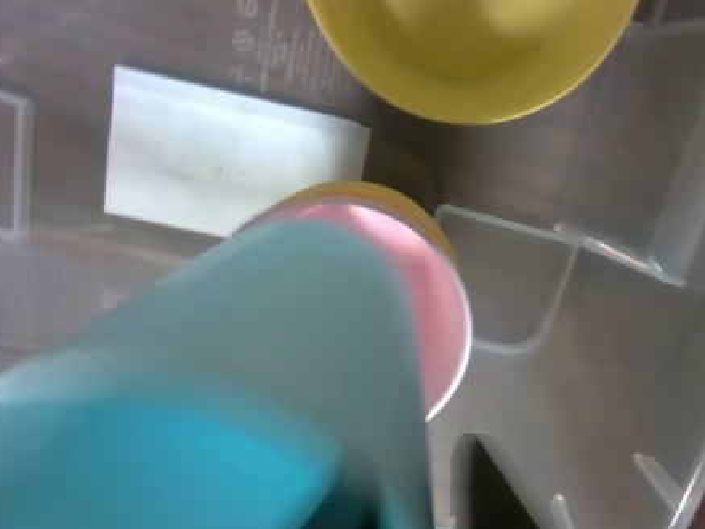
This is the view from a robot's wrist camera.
where's the yellow bowl seen at [468, 61] from the tool tip, lateral vertical and depth
Tell me briefly. Approximately 1.9 centimeters to the right, 6.7 centimeters up and 15.8 centimeters forward.
